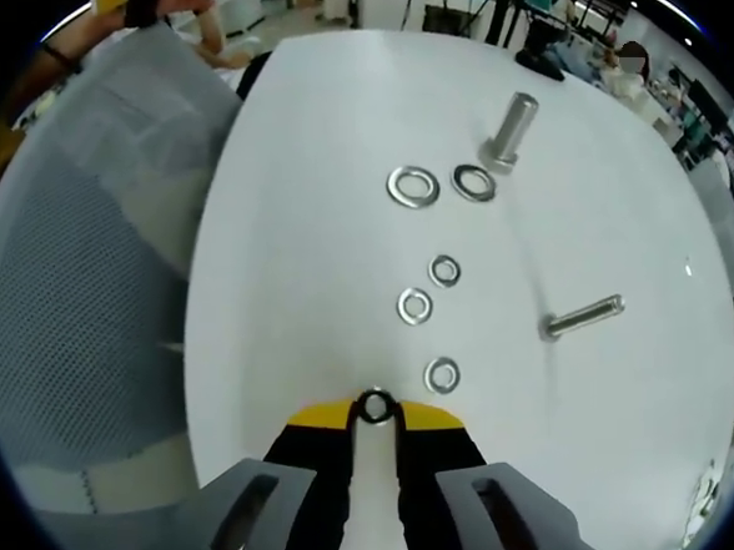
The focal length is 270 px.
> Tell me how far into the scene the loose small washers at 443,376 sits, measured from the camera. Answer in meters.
0.122 meters
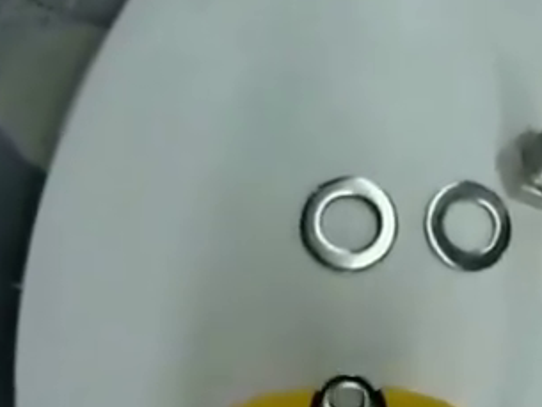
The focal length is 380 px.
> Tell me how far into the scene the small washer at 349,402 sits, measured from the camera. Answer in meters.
0.115 meters
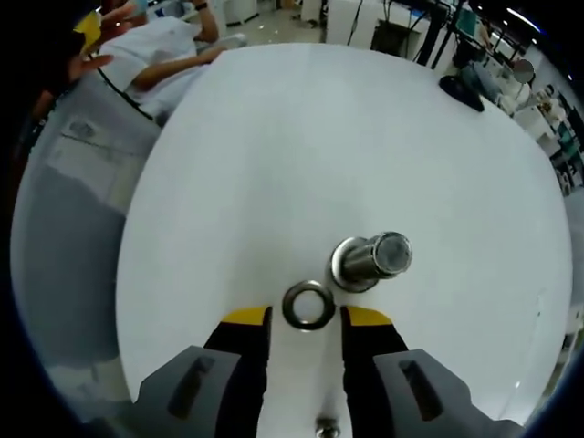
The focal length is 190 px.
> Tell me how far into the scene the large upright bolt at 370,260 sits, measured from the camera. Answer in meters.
0.070 meters
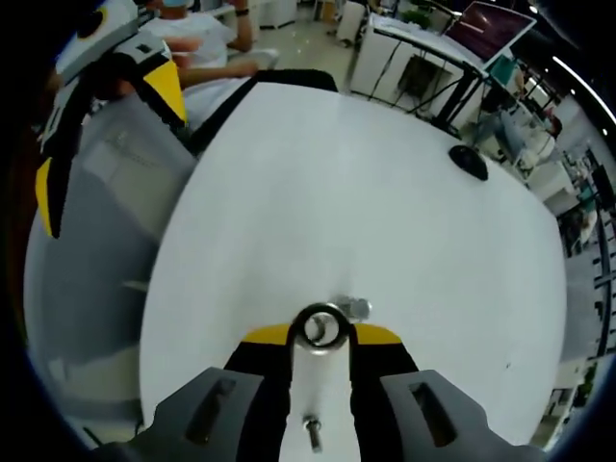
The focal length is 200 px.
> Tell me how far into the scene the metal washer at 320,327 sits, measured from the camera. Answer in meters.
0.194 meters
